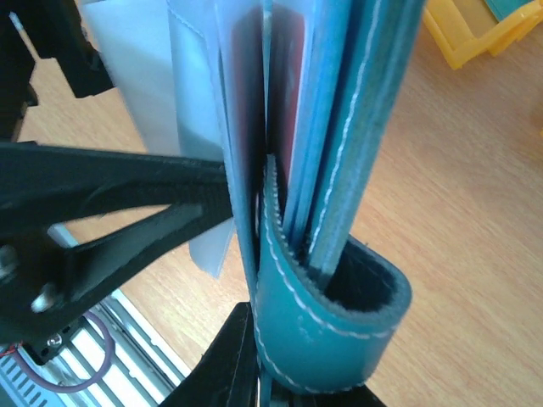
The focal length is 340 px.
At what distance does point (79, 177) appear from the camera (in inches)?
2.77

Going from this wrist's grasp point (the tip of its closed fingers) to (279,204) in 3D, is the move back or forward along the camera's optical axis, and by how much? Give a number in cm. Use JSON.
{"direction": "back", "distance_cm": 3.2}

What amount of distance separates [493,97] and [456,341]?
24.8 cm

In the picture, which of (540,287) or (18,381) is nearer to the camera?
(540,287)

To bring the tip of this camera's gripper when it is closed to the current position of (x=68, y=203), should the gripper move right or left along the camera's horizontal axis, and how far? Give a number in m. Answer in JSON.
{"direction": "left", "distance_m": 0.043}

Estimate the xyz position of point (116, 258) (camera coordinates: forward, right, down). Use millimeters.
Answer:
(98, -45, 17)

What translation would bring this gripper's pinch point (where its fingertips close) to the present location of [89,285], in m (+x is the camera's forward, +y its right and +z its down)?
(0.001, -0.053, -0.009)

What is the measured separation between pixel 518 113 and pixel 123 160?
15.54 inches

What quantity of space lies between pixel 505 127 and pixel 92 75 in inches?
14.58

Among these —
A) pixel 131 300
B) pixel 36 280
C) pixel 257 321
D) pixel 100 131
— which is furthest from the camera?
pixel 100 131

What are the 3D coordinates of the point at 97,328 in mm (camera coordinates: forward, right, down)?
(370, -192, 143)

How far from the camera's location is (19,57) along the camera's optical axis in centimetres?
13.8

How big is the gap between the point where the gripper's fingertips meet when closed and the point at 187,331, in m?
0.296

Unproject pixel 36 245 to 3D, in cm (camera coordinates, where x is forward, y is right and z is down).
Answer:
(8.7, -6.1, 1.2)

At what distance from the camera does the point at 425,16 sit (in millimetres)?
328

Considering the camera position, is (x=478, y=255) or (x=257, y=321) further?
(x=478, y=255)

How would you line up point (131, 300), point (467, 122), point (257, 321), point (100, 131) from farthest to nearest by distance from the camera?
point (100, 131)
point (131, 300)
point (467, 122)
point (257, 321)

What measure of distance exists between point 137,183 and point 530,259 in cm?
37.8

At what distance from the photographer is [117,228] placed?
1.249 ft

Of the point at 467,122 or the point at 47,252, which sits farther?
the point at 467,122

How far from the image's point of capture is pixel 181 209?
0.097 m

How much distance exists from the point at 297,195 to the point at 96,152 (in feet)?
0.163

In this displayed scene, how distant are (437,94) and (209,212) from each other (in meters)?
0.338

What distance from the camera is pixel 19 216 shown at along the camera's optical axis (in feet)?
0.214

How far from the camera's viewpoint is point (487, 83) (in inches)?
13.49

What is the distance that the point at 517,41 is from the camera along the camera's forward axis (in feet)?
1.123

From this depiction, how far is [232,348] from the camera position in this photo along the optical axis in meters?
0.065
